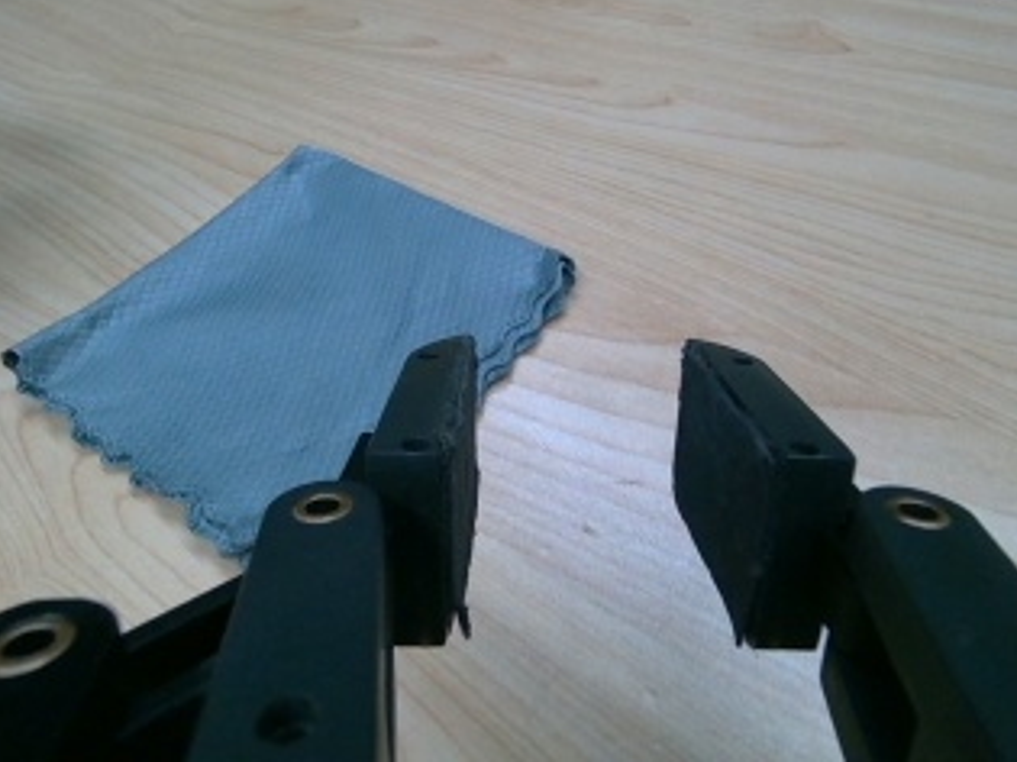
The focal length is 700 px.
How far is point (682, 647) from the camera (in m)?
0.143
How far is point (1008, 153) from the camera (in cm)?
22.6
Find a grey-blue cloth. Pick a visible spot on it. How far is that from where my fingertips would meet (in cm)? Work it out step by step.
Where the fingertips would meet: at (577, 415), depth ≈ 11.2 cm
Grey-blue cloth: at (217, 376), depth ≈ 20.5 cm
Ahead = object depth - fingertip depth = 20.5 - 11.2 = 9.3 cm
Right of the fingertips ≈ -9.8 cm
Down from the fingertips ≈ -0.6 cm
Straight-line distance = √(ahead² + right² + down²) = √(9.3² + (-9.8)² + (-0.6)²) = 13.5 cm
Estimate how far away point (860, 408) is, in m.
0.173
